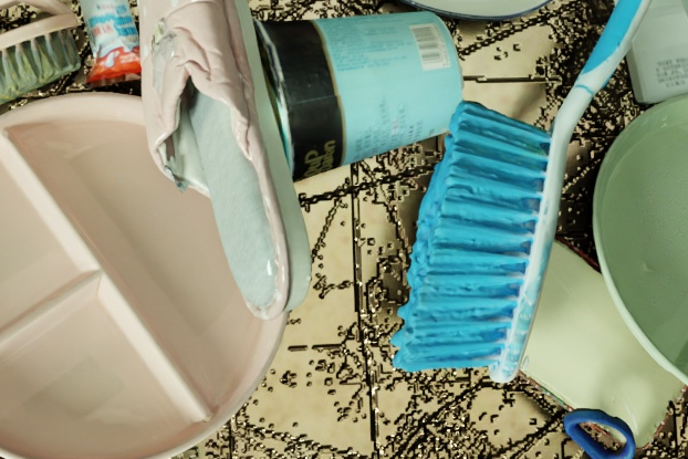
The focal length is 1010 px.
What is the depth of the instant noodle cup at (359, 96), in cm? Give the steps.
Edge pixels: (273, 104), (457, 56)
Physical size ≈ 12.0 cm
Size in the image = √((457 - 273)² + (104 - 56)²) = 190 px
Distance = focal length · physical size / size in the image = 1010 · 12.0 / 190 = 63.8 cm
